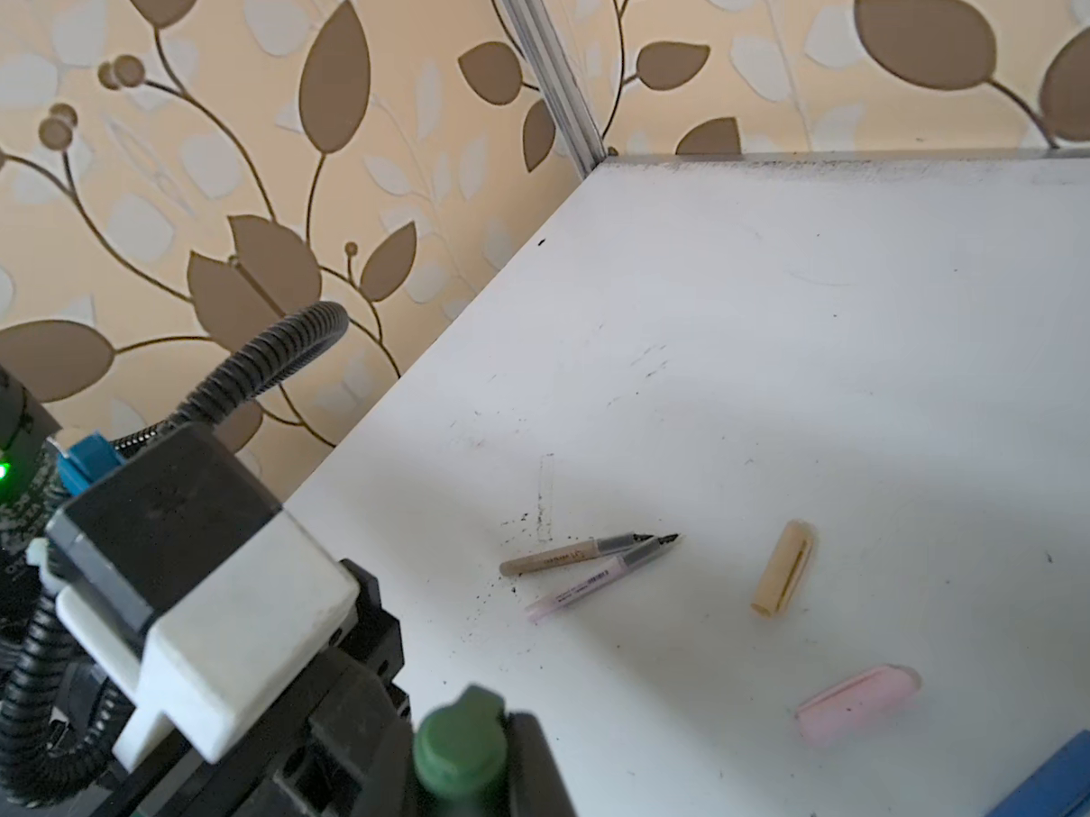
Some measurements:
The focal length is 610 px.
### Please work out how wide the green cap seen at 459,740 is.
0.012 metres

### The tan pen seen at 609,545 and the green cap seen at 459,740: which of them is farther from the lens?
1. the tan pen 2. the green cap
1

### Which of these is closer to the viewer: the blue cap seen at 1078,774 or the pink cap seen at 874,691?
1. the pink cap 2. the blue cap
2

